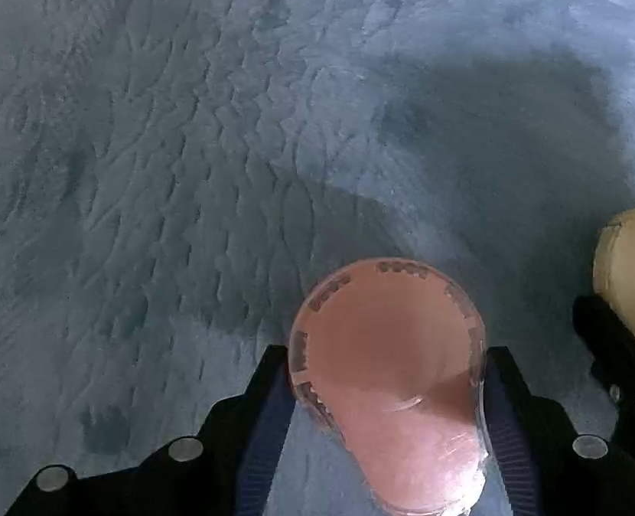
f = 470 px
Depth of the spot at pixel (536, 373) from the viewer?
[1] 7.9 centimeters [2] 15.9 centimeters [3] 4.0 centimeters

[2] 15.9 centimeters

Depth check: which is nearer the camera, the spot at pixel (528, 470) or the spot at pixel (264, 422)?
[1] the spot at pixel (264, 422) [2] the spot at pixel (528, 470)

[2] the spot at pixel (528, 470)

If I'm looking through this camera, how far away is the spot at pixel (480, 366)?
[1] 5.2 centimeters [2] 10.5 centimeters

[2] 10.5 centimeters

